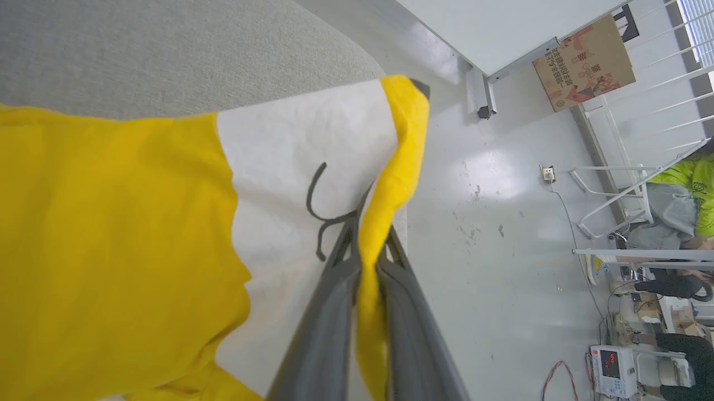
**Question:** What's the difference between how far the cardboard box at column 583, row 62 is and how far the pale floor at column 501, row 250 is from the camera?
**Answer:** Something like 0.62 meters.

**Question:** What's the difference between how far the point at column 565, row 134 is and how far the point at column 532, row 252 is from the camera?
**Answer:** Something like 0.68 meters.

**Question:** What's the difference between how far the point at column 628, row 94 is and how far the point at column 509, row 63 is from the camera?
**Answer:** Something like 0.87 meters.

